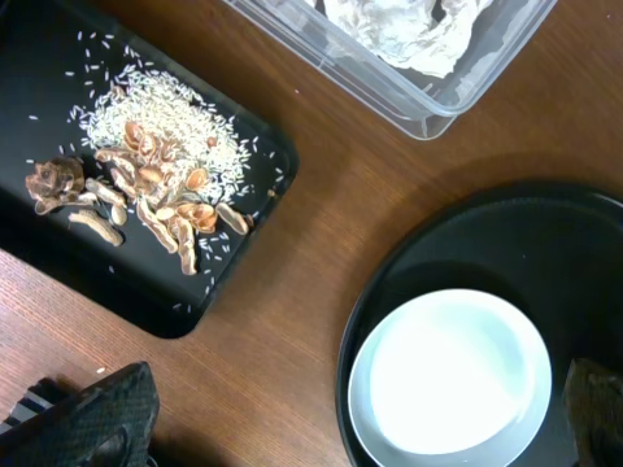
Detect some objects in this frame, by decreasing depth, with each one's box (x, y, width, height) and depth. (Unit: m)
- white plate: [349, 289, 203, 178], 0.392 m
- clear plastic container: [223, 0, 333, 140], 0.361 m
- brown dried peel: [69, 210, 54, 36], 0.341 m
- crumpled white plastic bag: [324, 0, 169, 78], 0.340 m
- white rice pile: [79, 65, 171, 139], 0.337 m
- brown dried peel: [25, 158, 59, 42], 0.324 m

